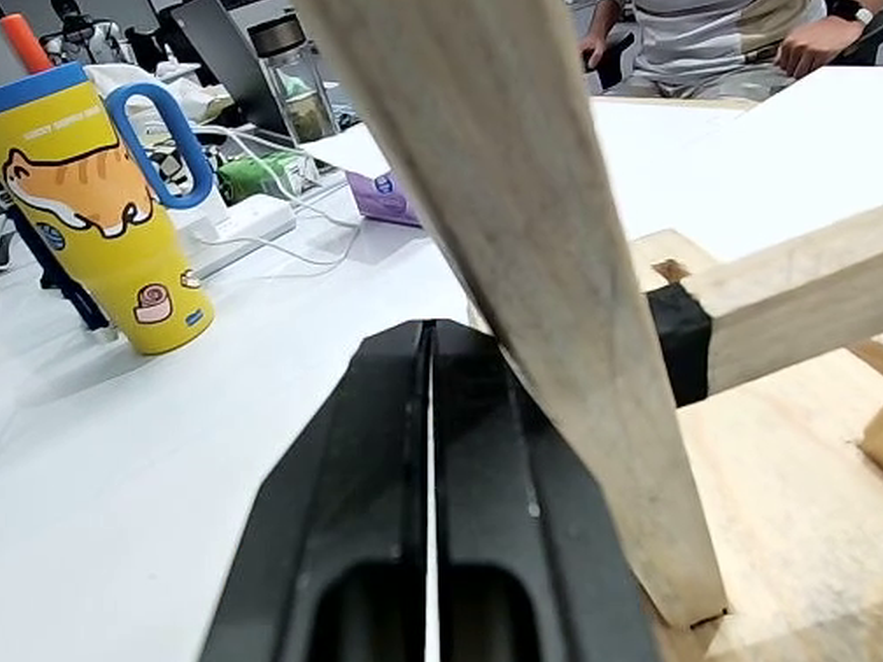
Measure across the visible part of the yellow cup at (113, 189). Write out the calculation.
Actual span: about 13.4 cm
Opposite edges: (46, 242), (191, 131)
Apparent span = sqrt((191 - 46)^2 + (242 - 131)^2) = 183 px
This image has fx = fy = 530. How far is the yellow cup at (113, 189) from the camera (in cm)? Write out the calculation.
Distance = focal length * actual span / apparent span = 530 * 13.4 / 183 = 38.8 cm
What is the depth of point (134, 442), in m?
0.34
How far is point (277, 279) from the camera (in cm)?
48.7
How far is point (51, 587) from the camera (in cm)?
26.0
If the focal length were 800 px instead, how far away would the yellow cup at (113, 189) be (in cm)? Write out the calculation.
Distance = focal length * actual span / apparent span = 800 * 13.4 / 183 = 58.6 cm
